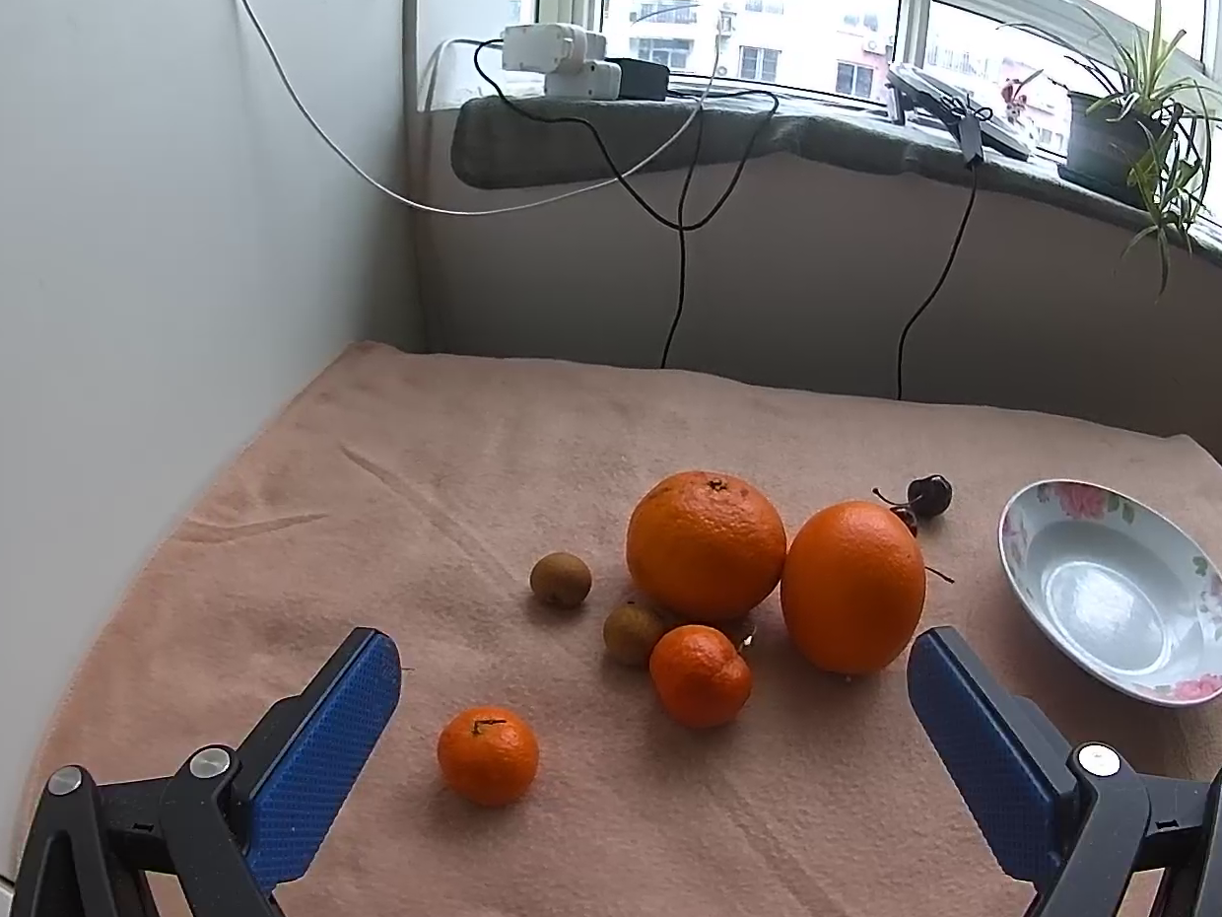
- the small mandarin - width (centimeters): 3.6
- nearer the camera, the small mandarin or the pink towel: small mandarin
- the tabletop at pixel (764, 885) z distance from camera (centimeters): 17.3
